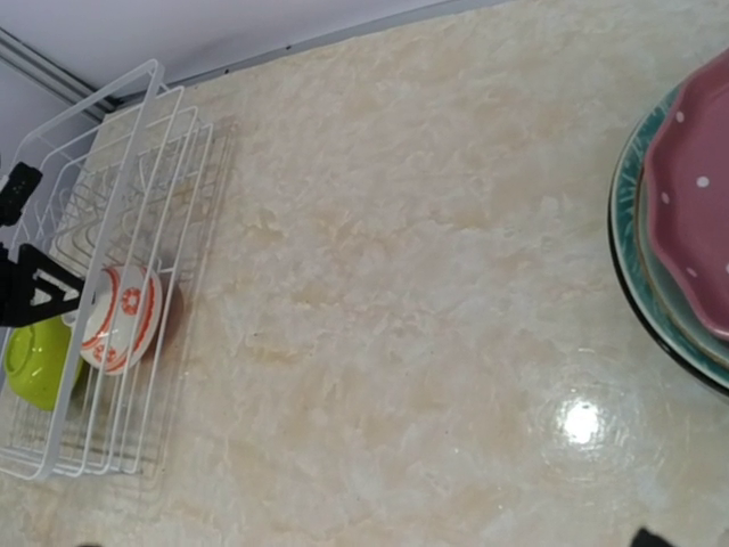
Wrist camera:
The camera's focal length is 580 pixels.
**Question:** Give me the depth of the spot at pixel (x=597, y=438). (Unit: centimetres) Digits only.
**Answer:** 30.3

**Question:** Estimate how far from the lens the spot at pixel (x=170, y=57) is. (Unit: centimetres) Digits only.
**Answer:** 72.9

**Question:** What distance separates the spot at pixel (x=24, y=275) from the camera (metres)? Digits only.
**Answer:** 0.424

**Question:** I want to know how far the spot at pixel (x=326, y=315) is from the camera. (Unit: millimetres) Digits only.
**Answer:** 446

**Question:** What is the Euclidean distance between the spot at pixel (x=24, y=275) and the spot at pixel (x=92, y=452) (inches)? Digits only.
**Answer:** 8.8

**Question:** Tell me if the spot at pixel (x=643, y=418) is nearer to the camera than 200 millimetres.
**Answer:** No

